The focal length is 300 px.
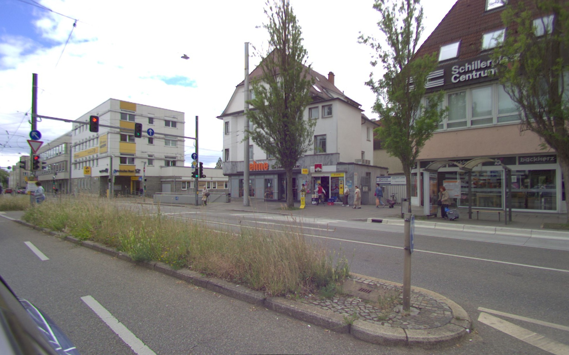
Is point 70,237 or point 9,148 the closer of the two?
point 70,237

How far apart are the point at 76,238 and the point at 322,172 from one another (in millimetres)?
18943

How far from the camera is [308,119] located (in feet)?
82.8

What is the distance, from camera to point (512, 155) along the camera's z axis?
16.3 metres

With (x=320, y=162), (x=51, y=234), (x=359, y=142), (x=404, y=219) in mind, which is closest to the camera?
(x=51, y=234)

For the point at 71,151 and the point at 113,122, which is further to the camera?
the point at 71,151

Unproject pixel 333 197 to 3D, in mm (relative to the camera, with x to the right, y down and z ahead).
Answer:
(4351, 1686, 24115)

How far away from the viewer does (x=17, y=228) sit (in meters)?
10.7

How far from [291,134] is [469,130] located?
1049cm

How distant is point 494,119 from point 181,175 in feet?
144

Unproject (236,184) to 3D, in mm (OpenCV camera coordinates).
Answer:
(-4745, 875, 32070)

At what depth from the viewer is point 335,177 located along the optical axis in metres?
23.6

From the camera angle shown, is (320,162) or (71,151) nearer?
(320,162)

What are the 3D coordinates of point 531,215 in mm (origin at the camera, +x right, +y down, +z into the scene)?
(13518, 2056, 15877)

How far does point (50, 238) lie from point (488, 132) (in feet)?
66.7

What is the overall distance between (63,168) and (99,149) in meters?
26.4

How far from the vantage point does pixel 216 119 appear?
3335cm

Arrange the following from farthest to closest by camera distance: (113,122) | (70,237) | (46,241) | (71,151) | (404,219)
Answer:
1. (71,151)
2. (113,122)
3. (404,219)
4. (46,241)
5. (70,237)

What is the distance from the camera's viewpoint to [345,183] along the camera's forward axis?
22954mm

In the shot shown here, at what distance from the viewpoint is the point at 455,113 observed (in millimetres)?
18005

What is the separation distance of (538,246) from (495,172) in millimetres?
11354

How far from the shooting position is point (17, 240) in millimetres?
8141

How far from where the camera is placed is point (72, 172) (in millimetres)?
60809
